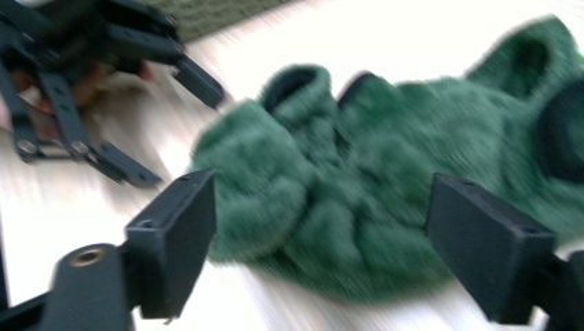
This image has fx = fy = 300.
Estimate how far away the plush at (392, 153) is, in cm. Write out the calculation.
True size ≈ 12.2 cm
Edges: (378, 77), (418, 287)
Apparent size = √((418 - 378)² + (287 - 77)²) = 214 px
Depth = focal length × true size / apparent size = 300 × 12.2 / 214 = 17.1 cm
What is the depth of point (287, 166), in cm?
14.4
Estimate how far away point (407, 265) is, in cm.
14.2
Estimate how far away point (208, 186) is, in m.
0.09
